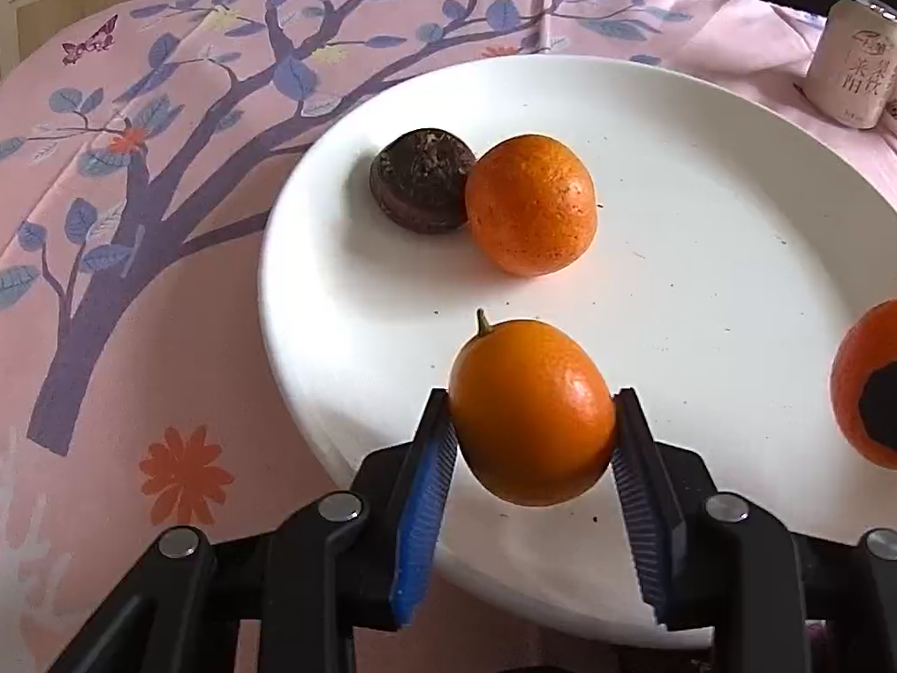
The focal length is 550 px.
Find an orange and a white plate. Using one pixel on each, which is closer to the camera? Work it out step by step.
Orange: pixel (530, 198), depth ≈ 16.3 cm
White plate: pixel (741, 246), depth ≈ 22.0 cm
Compare the depths: 16.3 < 22.0
Closer to the camera: orange
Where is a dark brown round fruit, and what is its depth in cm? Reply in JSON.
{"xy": [422, 170], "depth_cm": 18.8}
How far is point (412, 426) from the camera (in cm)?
14.2
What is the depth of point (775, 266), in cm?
21.4
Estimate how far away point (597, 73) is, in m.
0.26
